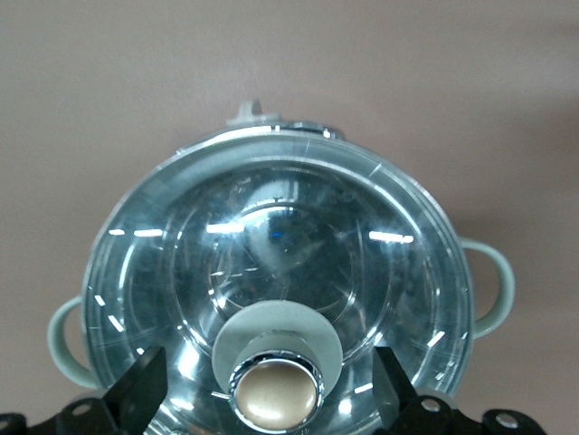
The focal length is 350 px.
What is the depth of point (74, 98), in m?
0.314
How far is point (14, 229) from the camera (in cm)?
33.7
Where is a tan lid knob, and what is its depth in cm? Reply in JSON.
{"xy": [276, 392], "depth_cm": 15.4}
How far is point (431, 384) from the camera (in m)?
0.212
